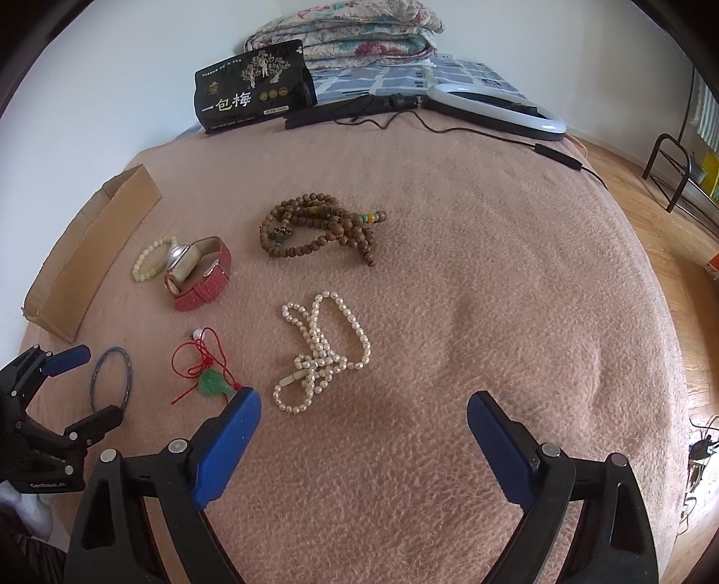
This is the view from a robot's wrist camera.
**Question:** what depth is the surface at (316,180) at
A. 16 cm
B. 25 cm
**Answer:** B. 25 cm

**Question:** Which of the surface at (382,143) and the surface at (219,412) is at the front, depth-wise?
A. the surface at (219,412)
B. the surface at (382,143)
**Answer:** A. the surface at (219,412)

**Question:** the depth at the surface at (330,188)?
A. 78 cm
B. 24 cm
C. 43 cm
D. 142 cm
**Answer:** B. 24 cm

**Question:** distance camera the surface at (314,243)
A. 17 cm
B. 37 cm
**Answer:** A. 17 cm

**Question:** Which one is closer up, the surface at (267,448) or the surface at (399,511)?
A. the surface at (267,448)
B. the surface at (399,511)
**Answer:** B. the surface at (399,511)

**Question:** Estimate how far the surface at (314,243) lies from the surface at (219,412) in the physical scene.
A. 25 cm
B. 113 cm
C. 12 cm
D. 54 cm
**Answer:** C. 12 cm

